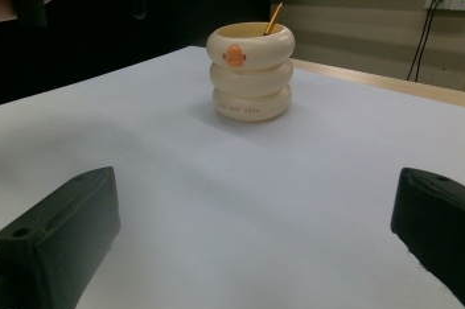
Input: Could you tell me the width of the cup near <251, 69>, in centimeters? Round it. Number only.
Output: 10
